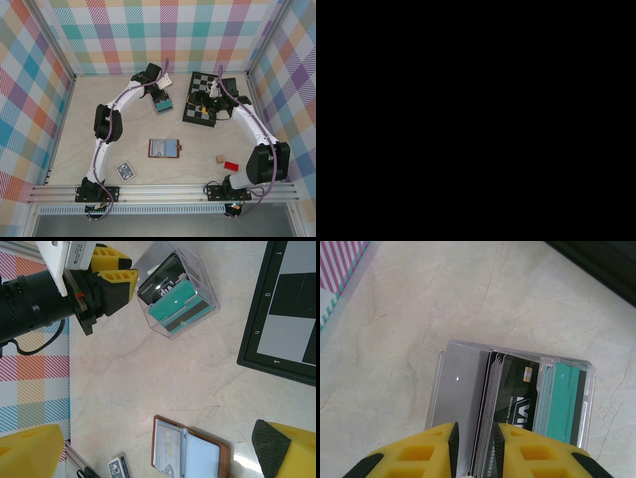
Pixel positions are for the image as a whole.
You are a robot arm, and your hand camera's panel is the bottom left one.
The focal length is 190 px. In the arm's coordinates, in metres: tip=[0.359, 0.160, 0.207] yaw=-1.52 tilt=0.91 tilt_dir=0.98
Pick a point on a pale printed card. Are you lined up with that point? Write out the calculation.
Pale printed card: pixel (167, 451)
Spot straight below the gripper: (277, 391)
Gap right in the image ≈ -0.175 m
Gap up in the image ≈ -0.121 m
Image right, in the arm's axes = (cos(yaw), sin(yaw)) = (cos(-1.52), sin(-1.52)) = (0.051, -0.999)
Image up, in the arm's axes = (-sin(yaw), cos(yaw)) = (0.999, 0.051)
Move = gap right × image right + gap up × image up = -0.175 × (0.051, -0.999) + (-0.121) × (0.999, 0.051) = (-0.130, 0.169) m
Target = tip + move = (0.359, 0.160) + (-0.130, 0.169) = (0.229, 0.329) m
Length of the move = √((-0.130)² + 0.169²) = 0.213 m
Lined up (within 0.02 m)? 0.213 ≥ 0.02, so no
